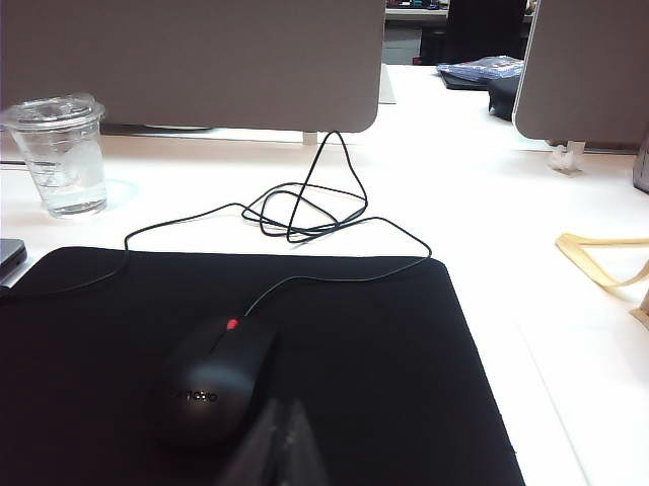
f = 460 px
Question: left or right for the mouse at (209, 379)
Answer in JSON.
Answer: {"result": "left"}

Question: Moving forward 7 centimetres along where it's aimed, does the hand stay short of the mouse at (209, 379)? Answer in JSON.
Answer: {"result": true}

